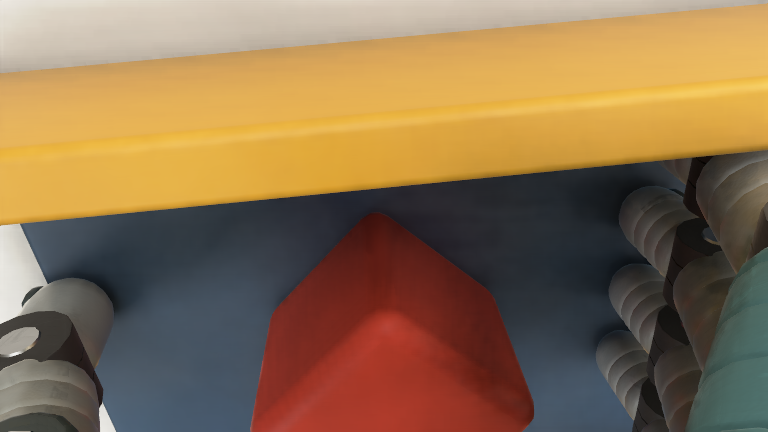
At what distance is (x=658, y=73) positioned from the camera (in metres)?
0.086

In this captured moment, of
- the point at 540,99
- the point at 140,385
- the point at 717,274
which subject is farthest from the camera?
the point at 140,385

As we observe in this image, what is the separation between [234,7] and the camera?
0.383ft

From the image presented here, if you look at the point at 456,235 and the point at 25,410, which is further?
the point at 456,235

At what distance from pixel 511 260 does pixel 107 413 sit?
0.427 ft

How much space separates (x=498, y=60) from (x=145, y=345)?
119 mm

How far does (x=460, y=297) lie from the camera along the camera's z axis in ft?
0.423

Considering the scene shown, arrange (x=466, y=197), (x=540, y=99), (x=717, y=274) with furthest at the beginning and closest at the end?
1. (x=466, y=197)
2. (x=717, y=274)
3. (x=540, y=99)

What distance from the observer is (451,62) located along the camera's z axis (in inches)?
3.93

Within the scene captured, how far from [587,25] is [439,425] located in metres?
0.087

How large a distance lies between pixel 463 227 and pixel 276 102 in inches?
2.72

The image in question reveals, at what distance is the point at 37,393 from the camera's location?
10.2 centimetres

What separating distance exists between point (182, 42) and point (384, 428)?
0.297ft

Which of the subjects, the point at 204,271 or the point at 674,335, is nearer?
the point at 674,335

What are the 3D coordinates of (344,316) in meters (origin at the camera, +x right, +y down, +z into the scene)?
(-0.008, 0.020, 0.110)

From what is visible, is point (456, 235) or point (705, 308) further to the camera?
point (456, 235)

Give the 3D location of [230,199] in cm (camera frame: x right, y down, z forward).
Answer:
(-2.3, -0.2, 8.3)

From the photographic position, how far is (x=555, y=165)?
0.277 feet

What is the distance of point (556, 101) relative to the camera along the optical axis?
8.0cm

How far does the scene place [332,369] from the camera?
0.343 ft

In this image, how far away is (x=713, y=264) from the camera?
105 millimetres

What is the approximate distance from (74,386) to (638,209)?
0.126 metres

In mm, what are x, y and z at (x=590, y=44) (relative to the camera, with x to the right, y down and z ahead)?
(38, -32, 103)
